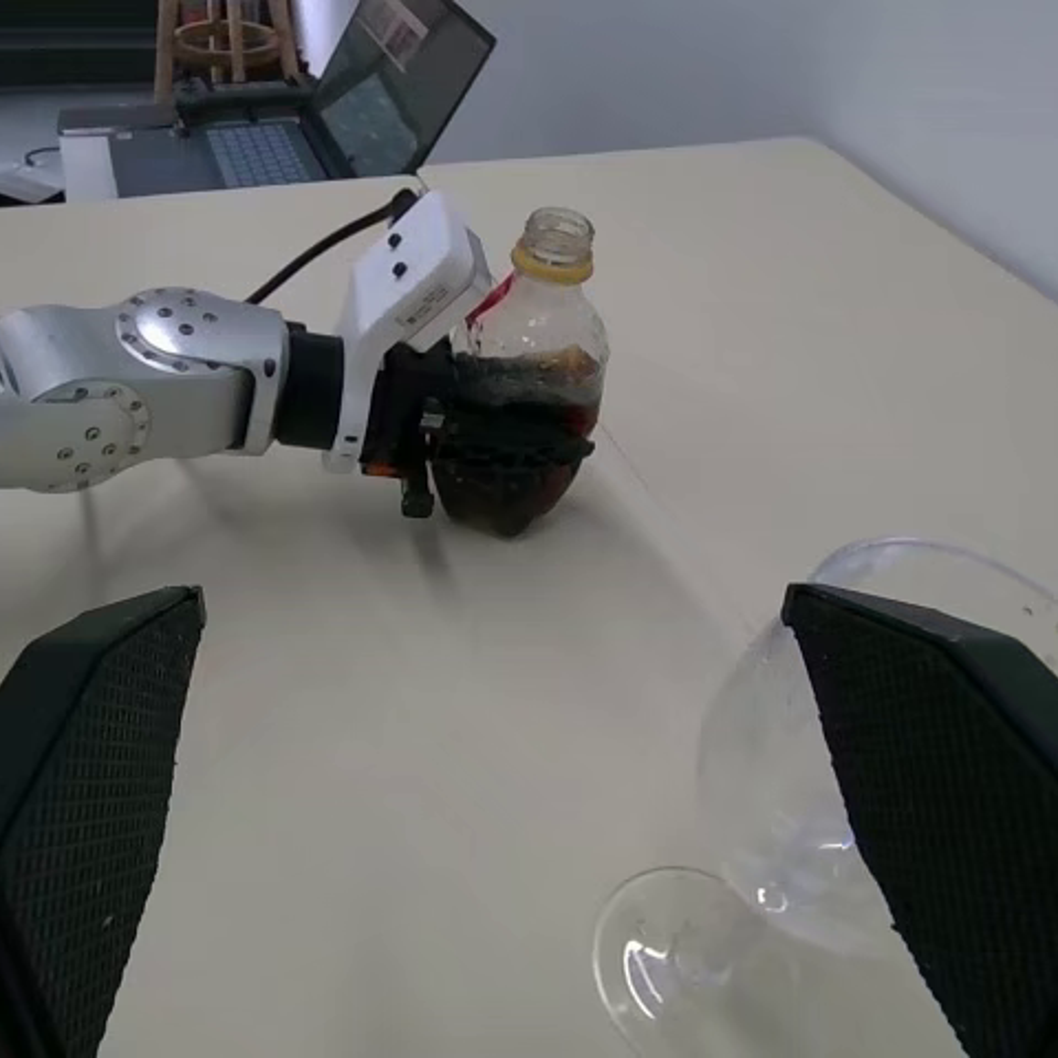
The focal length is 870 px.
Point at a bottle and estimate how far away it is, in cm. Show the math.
Location: (530, 369)
Edge pixels: (497, 535), (561, 208)
Size in pixels = √((561 - 497)² + (535 - 208)²) = 333 px
Actual size ≈ 15.1 cm
Distance from the camera = focal length × actual size / size in pixels = 870 × 15.1 / 333 = 39.5 cm
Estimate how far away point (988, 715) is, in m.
0.070
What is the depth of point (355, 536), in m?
0.420
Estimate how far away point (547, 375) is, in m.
0.368
